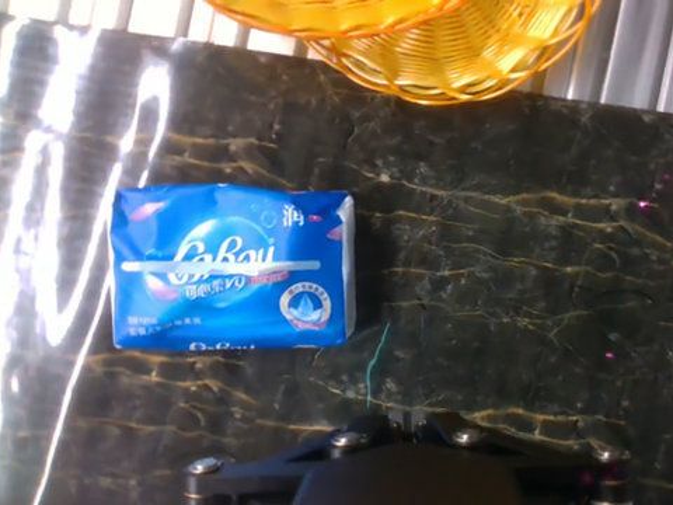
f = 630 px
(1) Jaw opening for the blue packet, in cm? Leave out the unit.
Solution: 10.1
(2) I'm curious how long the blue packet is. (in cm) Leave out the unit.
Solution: 14.1
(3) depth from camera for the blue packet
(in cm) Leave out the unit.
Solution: 37.8
